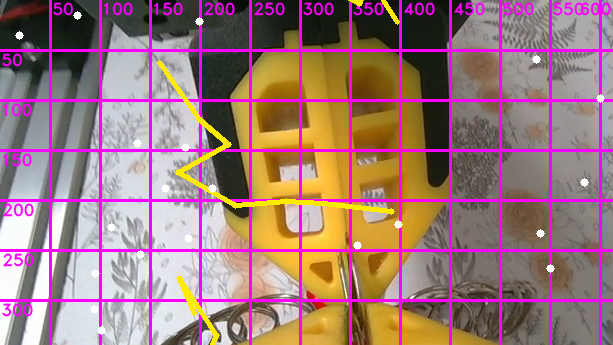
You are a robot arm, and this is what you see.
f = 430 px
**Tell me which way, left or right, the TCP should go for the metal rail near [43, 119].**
Left.

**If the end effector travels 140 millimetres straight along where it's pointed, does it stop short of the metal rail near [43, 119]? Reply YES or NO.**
YES.

